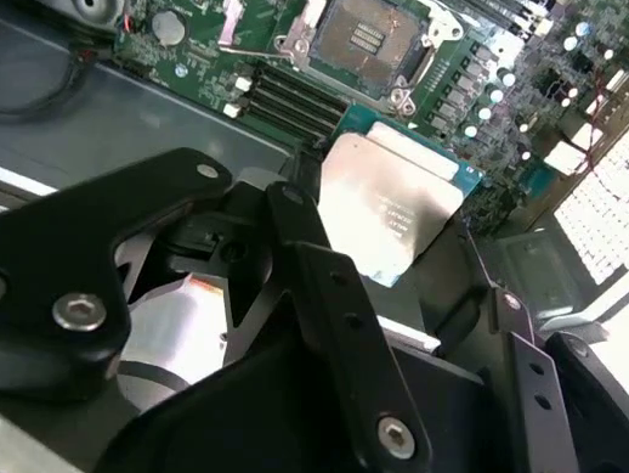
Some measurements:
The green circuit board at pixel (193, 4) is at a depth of 29.6 centimetres.
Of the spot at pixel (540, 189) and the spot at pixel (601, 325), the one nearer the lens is the spot at pixel (601, 325).
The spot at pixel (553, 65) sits 29.8 centimetres from the camera.
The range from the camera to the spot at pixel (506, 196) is 35.4 centimetres.
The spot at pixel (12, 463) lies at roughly 6.3 centimetres from the camera.
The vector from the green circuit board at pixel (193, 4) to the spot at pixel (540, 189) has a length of 26.5 centimetres.
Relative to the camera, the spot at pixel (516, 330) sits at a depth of 10.6 centimetres.
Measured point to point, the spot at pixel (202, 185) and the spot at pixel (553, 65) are 28.1 centimetres apart.
